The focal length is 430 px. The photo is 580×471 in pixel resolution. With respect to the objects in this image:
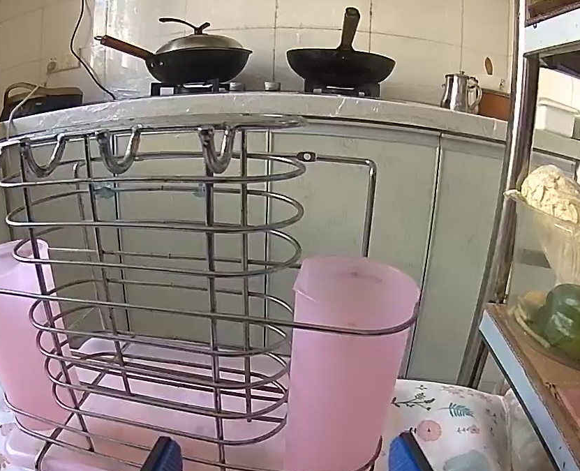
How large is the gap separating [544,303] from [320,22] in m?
1.312

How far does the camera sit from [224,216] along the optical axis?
104.1 cm

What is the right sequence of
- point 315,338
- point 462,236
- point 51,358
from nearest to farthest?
1. point 315,338
2. point 51,358
3. point 462,236

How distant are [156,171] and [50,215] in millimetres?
349

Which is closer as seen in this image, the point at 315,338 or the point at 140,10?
the point at 315,338

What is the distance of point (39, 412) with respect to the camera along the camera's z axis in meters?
0.243

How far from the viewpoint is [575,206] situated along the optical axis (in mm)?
431

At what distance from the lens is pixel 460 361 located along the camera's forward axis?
3.580 ft

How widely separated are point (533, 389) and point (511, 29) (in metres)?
1.446

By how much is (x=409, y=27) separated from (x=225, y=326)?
3.942 feet

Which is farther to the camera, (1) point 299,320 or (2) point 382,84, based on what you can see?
(2) point 382,84

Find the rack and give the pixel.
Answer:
[181,315]

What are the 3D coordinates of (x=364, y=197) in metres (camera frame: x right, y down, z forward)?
(0.173, -0.092, 1.003)

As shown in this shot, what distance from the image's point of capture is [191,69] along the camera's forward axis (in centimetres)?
118.3

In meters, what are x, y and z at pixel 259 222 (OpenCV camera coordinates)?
(-0.073, -0.033, 1.037)

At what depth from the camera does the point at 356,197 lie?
100.5 centimetres

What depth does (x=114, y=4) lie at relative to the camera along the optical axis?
1.435m

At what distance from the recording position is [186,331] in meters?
1.138
